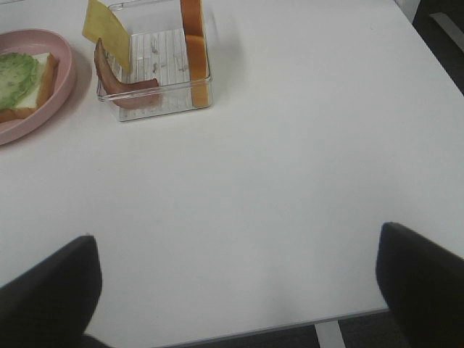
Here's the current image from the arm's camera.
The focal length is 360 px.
The remaining forward travel before the fingers are even with the cheese at pixel (x=102, y=25) is 39.9 centimeters.
In the wrist camera view, aligning the jaws with the cheese at pixel (x=102, y=25) takes a move of 15.7 centimeters to the left and 6.8 centimeters up.
